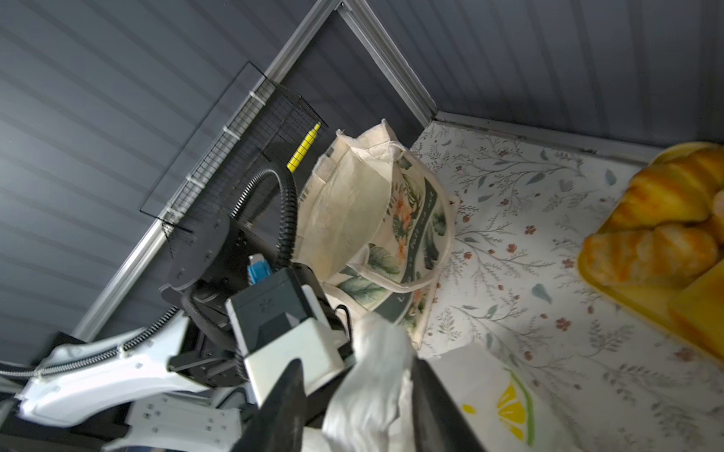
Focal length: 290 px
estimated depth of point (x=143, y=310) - 690 millimeters.
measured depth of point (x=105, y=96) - 509 millimeters.
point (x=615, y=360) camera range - 347 millimeters.
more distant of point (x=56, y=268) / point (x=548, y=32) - Point (x=56, y=268).
